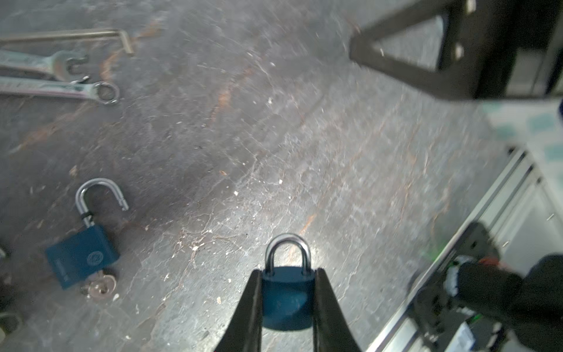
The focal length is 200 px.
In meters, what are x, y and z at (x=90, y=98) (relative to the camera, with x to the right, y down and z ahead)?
(-0.188, -0.064, 0.189)

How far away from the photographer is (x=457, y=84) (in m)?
0.115

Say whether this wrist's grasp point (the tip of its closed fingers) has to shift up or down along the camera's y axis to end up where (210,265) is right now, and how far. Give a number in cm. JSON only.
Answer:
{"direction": "down", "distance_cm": 4.0}

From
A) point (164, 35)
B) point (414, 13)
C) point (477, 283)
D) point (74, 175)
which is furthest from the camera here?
point (477, 283)

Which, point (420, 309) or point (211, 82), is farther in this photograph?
point (420, 309)

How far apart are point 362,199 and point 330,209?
0.164 ft

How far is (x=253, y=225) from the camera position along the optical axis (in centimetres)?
21.9

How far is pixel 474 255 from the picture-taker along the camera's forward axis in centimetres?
30.4

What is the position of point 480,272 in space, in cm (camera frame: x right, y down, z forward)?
(25.0, 12.4, 25.1)

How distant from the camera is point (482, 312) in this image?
244 millimetres

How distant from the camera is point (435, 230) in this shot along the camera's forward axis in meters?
0.298

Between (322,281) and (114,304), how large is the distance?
20.1 cm

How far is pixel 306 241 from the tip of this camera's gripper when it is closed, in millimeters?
146

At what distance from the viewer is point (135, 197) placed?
7.45 inches

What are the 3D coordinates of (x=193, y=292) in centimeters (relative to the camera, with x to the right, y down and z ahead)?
(-9.0, 11.3, 19.3)

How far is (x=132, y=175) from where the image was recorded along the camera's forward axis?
0.627ft

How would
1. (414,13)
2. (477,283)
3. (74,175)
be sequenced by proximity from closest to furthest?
(414,13)
(74,175)
(477,283)

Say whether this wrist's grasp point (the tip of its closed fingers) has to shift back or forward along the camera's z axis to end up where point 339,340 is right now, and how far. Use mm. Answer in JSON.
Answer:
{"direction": "back", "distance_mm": 36}

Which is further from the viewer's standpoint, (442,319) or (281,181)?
(442,319)

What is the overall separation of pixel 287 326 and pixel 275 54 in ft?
0.881

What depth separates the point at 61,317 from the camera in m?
0.163

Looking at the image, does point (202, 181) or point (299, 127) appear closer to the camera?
point (202, 181)

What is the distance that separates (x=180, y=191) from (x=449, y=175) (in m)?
0.398

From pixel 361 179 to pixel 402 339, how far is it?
20.1cm

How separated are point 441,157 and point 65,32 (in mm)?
498

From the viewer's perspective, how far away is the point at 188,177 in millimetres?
206

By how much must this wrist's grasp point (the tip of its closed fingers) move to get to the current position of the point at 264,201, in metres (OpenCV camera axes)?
(-0.023, -0.018, 0.132)
